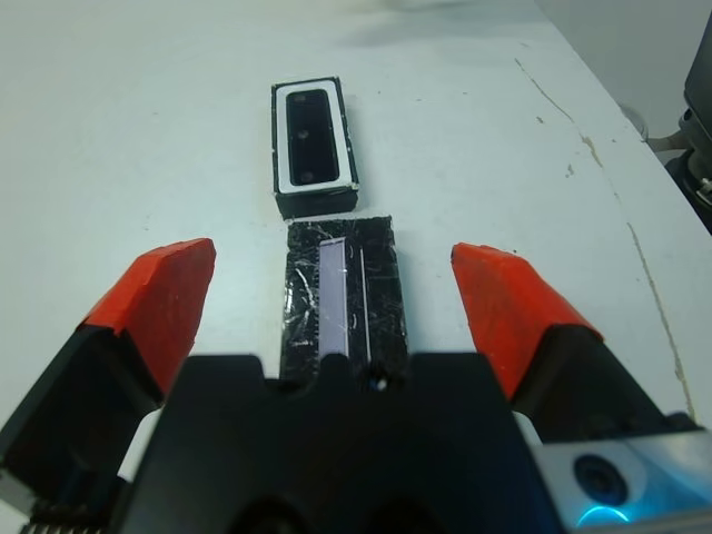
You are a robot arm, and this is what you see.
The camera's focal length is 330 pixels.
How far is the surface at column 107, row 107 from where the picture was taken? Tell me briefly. Maybe 0.292 m.
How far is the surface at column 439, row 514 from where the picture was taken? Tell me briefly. Maybe 0.040 m.
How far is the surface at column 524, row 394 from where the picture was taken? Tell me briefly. Maybe 0.080 m.
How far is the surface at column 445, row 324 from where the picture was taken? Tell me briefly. Maybe 0.175 m.
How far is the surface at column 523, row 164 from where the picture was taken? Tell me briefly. Maybe 0.225 m.
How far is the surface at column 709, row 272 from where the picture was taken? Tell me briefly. Maybe 0.178 m.
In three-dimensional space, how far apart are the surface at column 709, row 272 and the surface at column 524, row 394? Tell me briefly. Close to 0.192 m.
